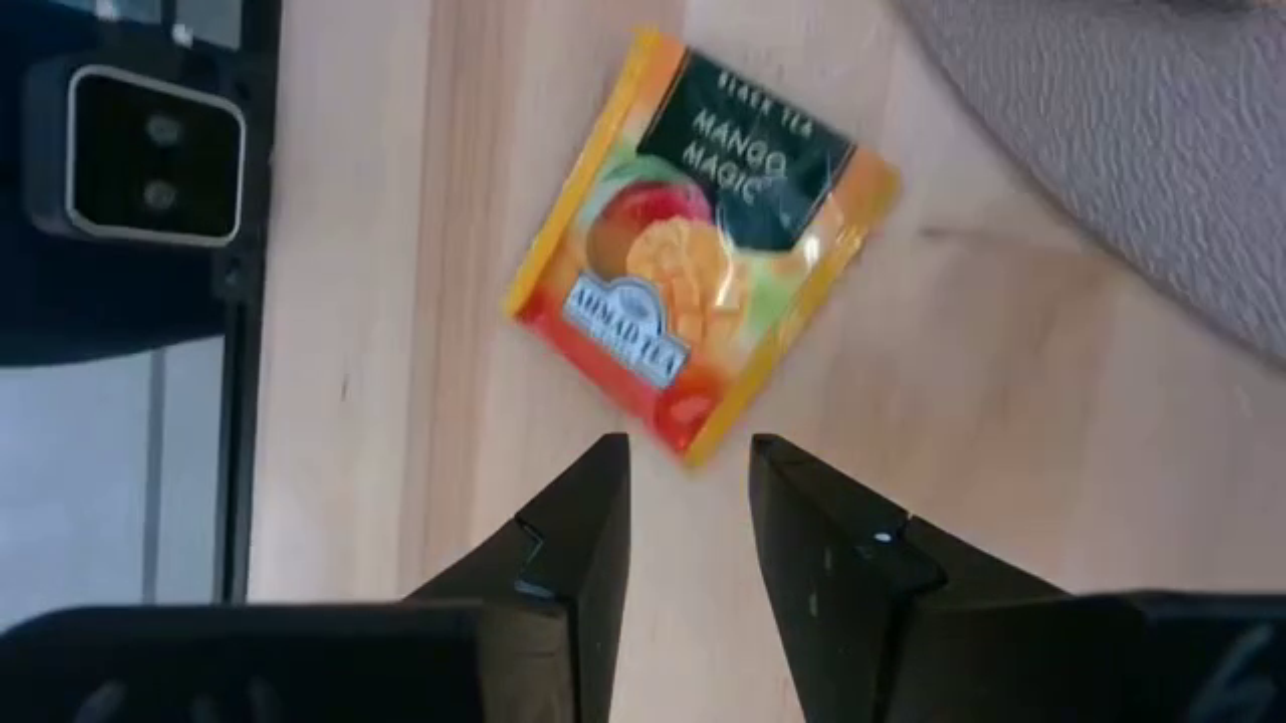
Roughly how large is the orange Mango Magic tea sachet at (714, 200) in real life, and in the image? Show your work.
True size ≈ 7.4 cm
Opposite edges: (603, 389), (776, 97)
Size in pixels = √((776 - 603)² + (389 - 97)²) = 339 px
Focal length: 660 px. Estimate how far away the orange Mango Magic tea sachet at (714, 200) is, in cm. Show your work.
Depth = focal length · true size / size in pixels = 660 · 7.4 / 339 = 14.4 cm
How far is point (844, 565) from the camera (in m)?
0.071
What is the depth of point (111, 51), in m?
0.169
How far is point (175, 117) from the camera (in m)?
0.180
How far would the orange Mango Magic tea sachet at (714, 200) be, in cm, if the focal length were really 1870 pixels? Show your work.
Depth = focal length · true size / size in pixels = 1870 · 7.4 / 339 = 40.8 cm
